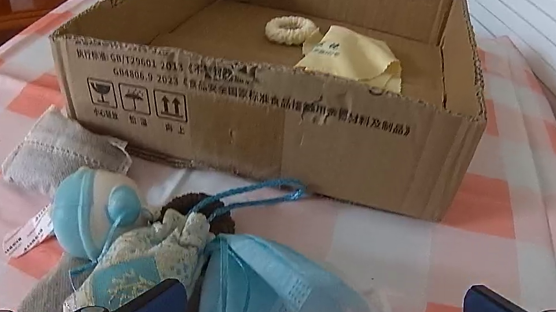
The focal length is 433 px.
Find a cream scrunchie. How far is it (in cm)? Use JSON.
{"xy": [288, 30], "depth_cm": 35.0}
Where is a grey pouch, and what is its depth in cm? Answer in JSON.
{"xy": [64, 151], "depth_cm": 22.2}
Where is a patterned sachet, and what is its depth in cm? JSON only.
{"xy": [151, 252], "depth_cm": 16.7}
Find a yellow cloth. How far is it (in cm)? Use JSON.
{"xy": [350, 59], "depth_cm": 32.2}
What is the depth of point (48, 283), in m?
0.169
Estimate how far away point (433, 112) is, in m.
0.197
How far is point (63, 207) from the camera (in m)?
0.175
